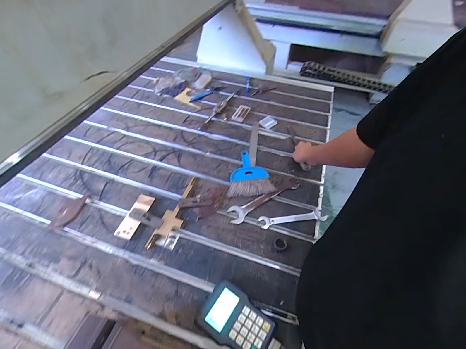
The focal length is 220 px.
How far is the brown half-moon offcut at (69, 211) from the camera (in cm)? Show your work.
Opposite edges: (86, 194), (55, 229)
True size across the line of sight ≈ 13.4 cm
Size in the image = √((86 - 55)² + (229 - 194)²) = 47 px
Depth = focal length × true size / size in the image = 220 × 13.4 / 47 = 62.7 cm
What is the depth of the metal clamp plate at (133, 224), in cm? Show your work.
Opposite edges: (148, 196), (120, 238)
True size across the line of sight ≈ 14.2 cm
Size in the image = √((148 - 120)² + (238 - 196)²) = 50 px
Depth = focal length × true size / size in the image = 220 × 14.2 / 50 = 62.5 cm
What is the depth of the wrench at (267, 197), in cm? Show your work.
Opposite edges: (230, 220), (298, 186)
True size across the line of sight ≈ 23.3 cm
Size in the image = √((298 - 230)² + (220 - 186)²) = 76 px
Depth = focal length × true size / size in the image = 220 × 23.3 / 76 = 67.4 cm
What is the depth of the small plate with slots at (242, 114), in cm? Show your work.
Opposite edges: (246, 106), (235, 121)
True size across the line of sight ≈ 8.0 cm
Size in the image = √((246 - 235)² + (121 - 106)²) = 19 px
Depth = focal length × true size / size in the image = 220 × 8.0 / 19 = 92.6 cm
